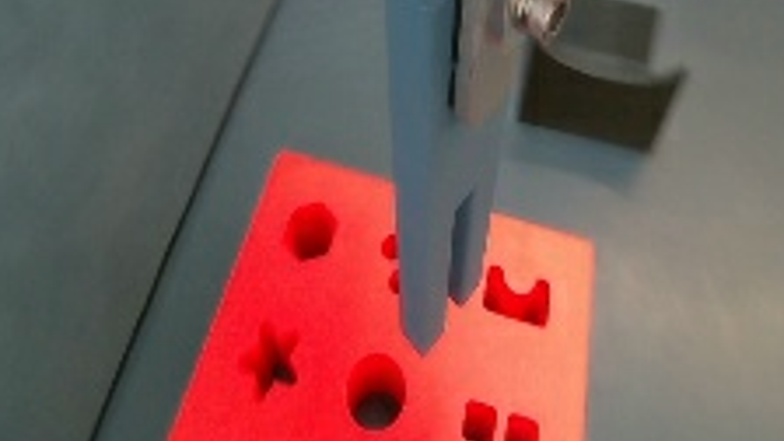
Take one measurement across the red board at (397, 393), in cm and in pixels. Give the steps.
Actual span ≈ 22.8 cm
Edge pixels: (193, 384), (582, 402)
Span in the image = √((582 − 193)² + (402 − 384)²) = 389 px
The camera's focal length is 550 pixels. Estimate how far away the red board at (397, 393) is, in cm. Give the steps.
Distance from the camera = focal length × actual span / span in the image = 550 × 22.8 / 389 = 32.2 cm
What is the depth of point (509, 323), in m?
0.343
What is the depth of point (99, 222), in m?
0.371
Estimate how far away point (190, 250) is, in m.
0.415
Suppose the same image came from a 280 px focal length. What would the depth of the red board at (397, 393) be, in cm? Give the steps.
Distance from the camera = focal length × actual span / span in the image = 280 × 22.8 / 389 = 16.4 cm
